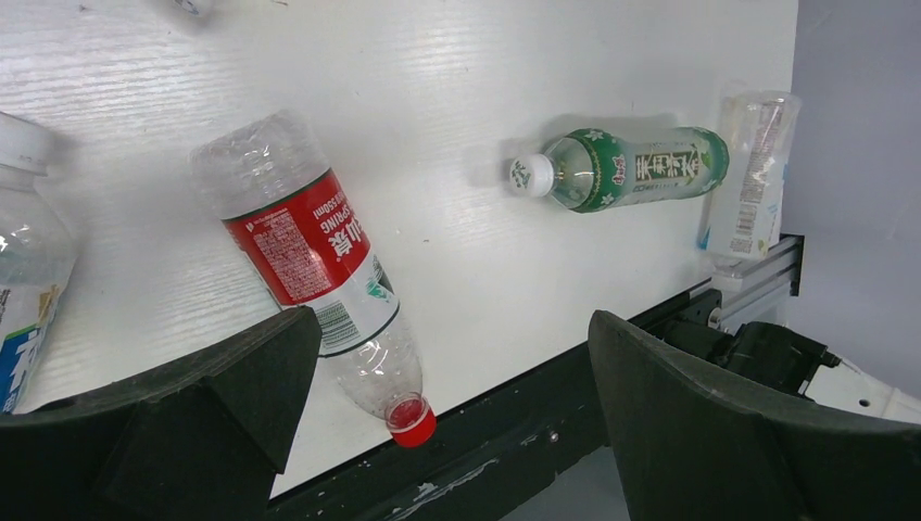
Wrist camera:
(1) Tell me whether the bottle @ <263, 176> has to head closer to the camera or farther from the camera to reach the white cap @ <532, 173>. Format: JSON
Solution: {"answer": "farther"}
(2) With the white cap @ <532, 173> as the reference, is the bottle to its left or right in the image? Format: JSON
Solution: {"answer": "left"}
